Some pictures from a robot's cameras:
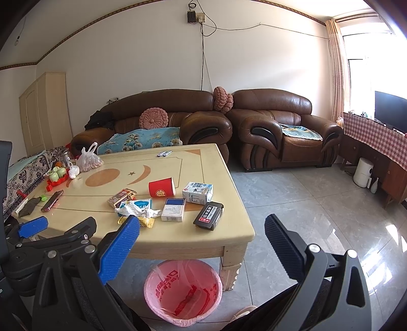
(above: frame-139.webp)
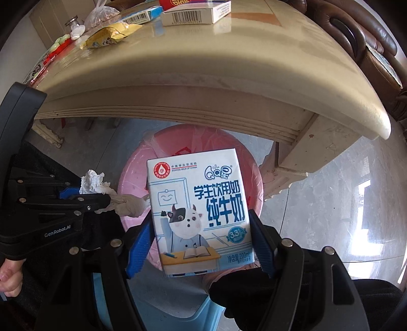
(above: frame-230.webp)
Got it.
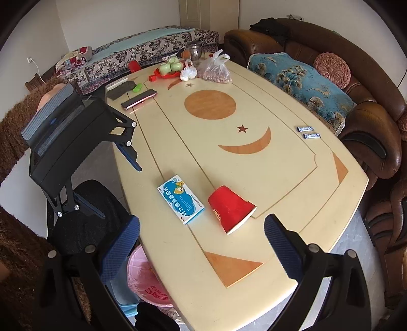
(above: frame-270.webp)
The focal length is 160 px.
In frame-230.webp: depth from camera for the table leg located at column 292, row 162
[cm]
20.2
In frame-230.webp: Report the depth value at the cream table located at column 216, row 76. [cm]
9.6
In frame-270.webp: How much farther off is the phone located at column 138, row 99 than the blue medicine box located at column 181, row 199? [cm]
23.5
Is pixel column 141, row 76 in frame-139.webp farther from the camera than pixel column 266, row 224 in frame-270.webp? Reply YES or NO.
YES
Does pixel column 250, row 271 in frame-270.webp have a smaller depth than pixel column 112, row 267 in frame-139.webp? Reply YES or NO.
NO
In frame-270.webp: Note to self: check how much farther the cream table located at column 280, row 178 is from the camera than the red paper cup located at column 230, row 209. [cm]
8.9
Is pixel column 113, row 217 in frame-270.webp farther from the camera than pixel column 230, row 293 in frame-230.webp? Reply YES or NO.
YES
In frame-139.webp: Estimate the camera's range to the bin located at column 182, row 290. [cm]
55.5
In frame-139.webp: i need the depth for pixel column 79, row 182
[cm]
66.6
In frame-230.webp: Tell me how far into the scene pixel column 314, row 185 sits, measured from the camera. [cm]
48.6
